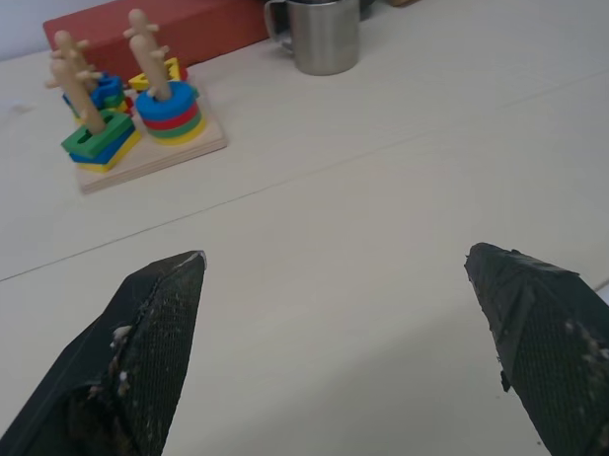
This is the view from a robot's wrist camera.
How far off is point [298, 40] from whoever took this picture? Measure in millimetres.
393 mm
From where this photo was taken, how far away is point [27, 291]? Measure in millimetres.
271 mm
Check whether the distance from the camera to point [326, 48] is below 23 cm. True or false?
false
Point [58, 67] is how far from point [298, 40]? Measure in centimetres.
21.8 cm
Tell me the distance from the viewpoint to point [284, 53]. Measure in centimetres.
45.2 cm
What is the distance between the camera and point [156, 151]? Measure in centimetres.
34.3 cm
